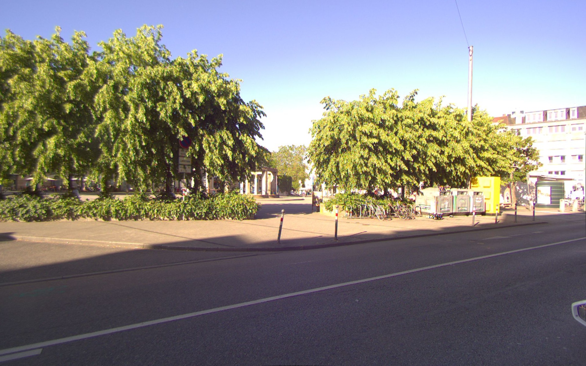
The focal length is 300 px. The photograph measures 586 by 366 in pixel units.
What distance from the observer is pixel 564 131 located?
2518 inches

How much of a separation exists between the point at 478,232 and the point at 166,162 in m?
13.1

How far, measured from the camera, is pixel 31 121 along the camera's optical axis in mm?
11399

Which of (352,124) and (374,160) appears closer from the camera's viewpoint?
(374,160)

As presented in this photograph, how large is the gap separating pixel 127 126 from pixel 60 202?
4.42m

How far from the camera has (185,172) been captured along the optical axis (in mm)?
13977

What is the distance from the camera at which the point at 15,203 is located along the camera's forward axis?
11.7 meters

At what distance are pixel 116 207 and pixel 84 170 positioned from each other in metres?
2.12

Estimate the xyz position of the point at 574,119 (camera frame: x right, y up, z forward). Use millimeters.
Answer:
(58553, 13255, 62979)

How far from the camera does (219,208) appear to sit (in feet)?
45.3

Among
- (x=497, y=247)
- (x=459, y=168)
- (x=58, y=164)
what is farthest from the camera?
(x=459, y=168)

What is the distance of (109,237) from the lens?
28.8ft

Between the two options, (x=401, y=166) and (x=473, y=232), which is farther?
(x=401, y=166)

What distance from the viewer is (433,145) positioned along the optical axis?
17.4m

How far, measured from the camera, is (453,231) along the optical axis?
11.9 metres

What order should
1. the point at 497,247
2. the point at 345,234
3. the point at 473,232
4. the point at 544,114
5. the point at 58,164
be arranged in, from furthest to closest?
1. the point at 544,114
2. the point at 58,164
3. the point at 473,232
4. the point at 345,234
5. the point at 497,247

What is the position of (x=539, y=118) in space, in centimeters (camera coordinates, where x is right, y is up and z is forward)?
(5444, 1436, 6711)

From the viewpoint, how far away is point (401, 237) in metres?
10.2

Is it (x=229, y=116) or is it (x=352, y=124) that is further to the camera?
(x=352, y=124)

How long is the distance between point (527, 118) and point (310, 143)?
74212 millimetres

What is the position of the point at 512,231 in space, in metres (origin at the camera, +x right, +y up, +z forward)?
(8.35, -1.72, 11.57)

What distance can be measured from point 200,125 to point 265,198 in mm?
18105

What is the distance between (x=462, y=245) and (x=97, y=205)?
534 inches
